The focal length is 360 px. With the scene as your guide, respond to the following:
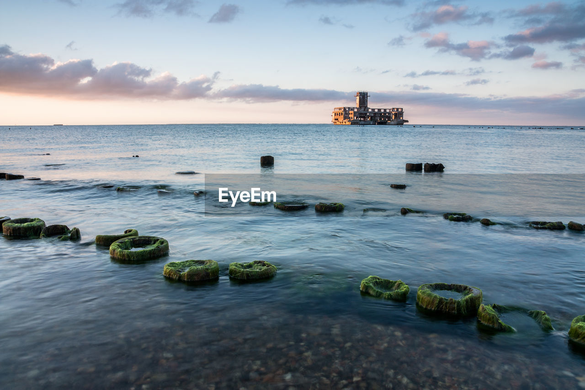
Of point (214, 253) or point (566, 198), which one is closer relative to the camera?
point (214, 253)

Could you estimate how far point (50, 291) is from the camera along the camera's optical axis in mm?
8602

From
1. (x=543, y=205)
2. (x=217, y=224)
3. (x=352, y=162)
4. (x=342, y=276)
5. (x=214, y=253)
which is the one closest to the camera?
(x=342, y=276)

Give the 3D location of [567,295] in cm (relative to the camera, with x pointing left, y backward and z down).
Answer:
(-641, -851, 234)

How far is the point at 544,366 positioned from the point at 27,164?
45128mm

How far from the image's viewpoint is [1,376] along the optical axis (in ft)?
18.4

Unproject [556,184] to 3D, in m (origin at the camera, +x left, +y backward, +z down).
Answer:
(-19.17, -26.45, -0.73)

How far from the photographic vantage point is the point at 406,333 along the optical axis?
686cm

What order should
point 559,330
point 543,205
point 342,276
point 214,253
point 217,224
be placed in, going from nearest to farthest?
1. point 559,330
2. point 342,276
3. point 214,253
4. point 217,224
5. point 543,205

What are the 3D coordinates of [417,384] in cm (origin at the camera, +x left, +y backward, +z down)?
(-188, -547, 284)

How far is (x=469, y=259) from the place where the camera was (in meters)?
11.1

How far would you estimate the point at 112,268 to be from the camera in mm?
10055

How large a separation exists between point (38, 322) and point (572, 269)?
13.2 meters

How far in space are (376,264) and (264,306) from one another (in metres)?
3.99

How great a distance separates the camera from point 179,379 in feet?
18.1

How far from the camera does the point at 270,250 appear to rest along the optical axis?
38.6 ft

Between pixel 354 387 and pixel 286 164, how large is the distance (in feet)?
115

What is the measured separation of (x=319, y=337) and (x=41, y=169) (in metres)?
35.9

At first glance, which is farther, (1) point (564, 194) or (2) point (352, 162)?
(2) point (352, 162)

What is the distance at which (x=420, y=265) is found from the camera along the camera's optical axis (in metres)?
10.5

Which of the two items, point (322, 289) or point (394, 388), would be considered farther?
point (322, 289)

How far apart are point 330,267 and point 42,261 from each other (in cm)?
830

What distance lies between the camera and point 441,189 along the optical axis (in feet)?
79.0
